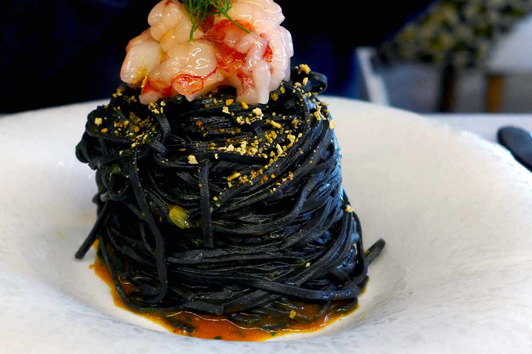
**Distance of the black squid ink pasta at pixel 224,206 from the lens in mm?**
263 mm

**I need the width of the black squid ink pasta at pixel 224,206. Answer in mm.**
74 mm

**Tell me the distance between the raw shrimp at pixel 211,50 and the black squid ink pasta at pixel 224,206. Answer in mm.**
42 mm

**What's the distance from my viewpoint to the raw shrimp at pixel 211,50 in mm?**
263 mm

